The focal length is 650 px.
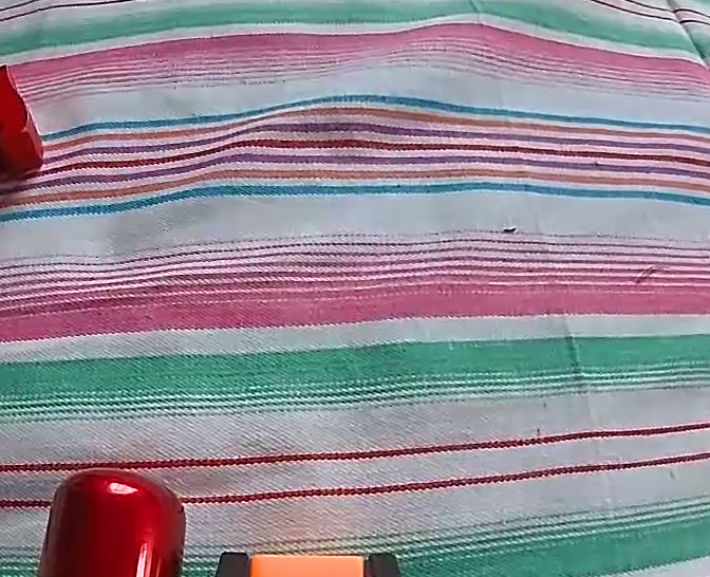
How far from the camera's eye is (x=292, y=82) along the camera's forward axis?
7.56 inches

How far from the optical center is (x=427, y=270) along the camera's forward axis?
0.16 m

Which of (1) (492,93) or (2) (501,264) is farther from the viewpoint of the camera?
(1) (492,93)

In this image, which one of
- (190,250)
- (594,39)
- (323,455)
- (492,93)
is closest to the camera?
(323,455)

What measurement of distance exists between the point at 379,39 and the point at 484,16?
44 millimetres

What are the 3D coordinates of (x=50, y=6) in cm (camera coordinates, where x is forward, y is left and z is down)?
(21.1, 11.1, -11.1)

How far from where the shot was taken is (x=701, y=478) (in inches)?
5.37

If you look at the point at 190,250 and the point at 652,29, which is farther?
the point at 652,29

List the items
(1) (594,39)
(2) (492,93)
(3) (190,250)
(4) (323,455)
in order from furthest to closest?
(1) (594,39)
(2) (492,93)
(3) (190,250)
(4) (323,455)

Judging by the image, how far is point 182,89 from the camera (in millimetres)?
189

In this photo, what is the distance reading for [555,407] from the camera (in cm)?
14.3

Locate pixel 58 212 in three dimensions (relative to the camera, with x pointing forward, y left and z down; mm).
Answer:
(163, 79, -23)

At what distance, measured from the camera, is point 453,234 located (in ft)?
0.55

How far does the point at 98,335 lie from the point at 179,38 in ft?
0.37

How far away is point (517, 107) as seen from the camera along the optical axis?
0.20 meters

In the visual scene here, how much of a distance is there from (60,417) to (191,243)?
0.175ft

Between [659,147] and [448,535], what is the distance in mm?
145

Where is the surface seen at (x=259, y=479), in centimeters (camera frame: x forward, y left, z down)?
(12.9, 2.0, 3.9)

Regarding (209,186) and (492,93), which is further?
(492,93)

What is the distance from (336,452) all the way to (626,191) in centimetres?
11.8

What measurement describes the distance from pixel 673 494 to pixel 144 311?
13.2cm

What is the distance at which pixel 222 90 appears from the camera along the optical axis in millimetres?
190

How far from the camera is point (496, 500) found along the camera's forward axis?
0.13 m
